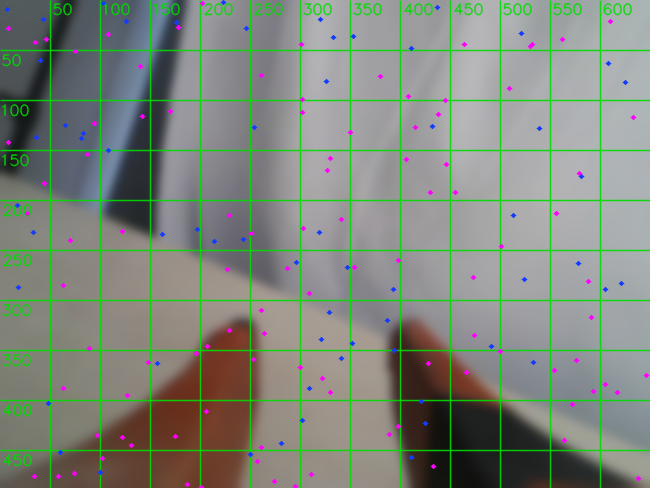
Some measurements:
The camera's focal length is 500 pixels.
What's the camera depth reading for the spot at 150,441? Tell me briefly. Roughly 0.068 m from the viewpoint.
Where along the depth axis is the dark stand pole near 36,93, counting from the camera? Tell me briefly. Looks like 0.598 m.
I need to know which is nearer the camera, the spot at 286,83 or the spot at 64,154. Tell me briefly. Should be the spot at 286,83.
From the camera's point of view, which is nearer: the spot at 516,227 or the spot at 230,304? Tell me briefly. The spot at 230,304, by the look of it.
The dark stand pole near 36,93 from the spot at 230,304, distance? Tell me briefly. Estimated: 0.344 m.
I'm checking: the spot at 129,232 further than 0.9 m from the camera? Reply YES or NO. NO.
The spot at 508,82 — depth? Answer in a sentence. It's about 0.640 m away.
